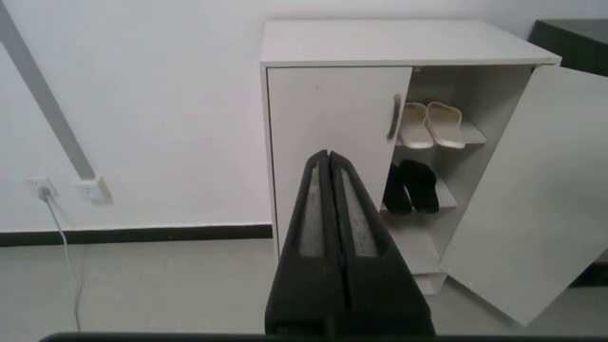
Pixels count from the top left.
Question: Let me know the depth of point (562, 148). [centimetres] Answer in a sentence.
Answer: In camera coordinates, point (562, 148) has a depth of 57.5 centimetres.

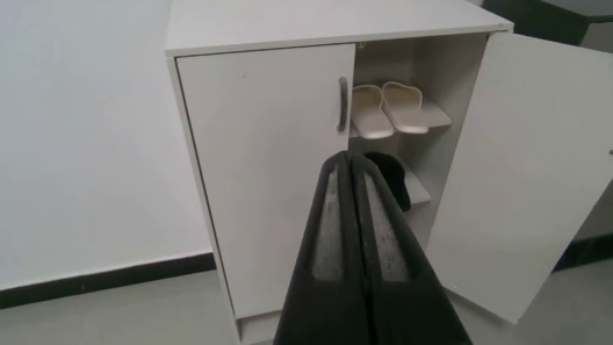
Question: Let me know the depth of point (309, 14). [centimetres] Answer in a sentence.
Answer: In camera coordinates, point (309, 14) has a depth of 59.3 centimetres.

